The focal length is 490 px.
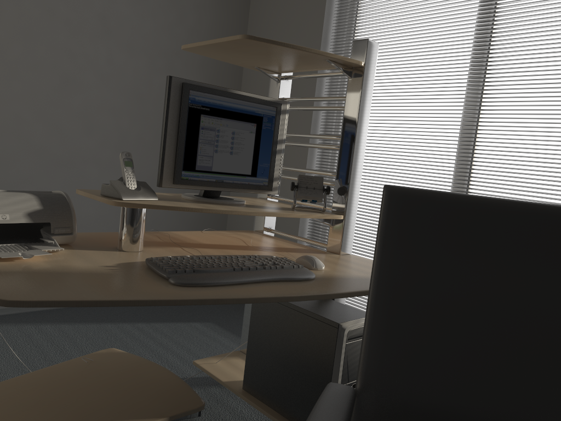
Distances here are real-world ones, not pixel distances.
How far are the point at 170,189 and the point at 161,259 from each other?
85.6 inches

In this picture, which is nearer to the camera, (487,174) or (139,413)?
(139,413)

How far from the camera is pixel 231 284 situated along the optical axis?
50.2 inches

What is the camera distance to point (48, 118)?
2863 millimetres

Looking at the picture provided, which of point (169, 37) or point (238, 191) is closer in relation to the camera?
point (238, 191)

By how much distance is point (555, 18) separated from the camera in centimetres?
223

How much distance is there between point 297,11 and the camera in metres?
3.33

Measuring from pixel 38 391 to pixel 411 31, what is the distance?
2495 millimetres

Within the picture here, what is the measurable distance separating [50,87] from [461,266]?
2736 mm

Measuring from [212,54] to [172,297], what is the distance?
3.82 ft

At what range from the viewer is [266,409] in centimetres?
183

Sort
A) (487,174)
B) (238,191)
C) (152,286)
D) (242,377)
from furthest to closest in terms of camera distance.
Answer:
(487,174), (242,377), (238,191), (152,286)

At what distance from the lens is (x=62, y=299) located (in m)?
1.01

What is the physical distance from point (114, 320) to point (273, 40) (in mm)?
2044

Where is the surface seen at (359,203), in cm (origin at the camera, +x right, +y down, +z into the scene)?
(51, -5, 315)

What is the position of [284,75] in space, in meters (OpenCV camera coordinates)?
(0.02, -0.61, 2.20)

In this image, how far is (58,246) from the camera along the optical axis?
141cm

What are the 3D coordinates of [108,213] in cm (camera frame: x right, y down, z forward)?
(-113, 2, 320)

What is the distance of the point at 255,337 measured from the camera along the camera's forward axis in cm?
192

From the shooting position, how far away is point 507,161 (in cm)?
247

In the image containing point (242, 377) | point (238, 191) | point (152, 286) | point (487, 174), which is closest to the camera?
point (152, 286)

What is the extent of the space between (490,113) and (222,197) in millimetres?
1428

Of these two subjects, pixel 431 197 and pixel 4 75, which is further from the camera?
pixel 4 75
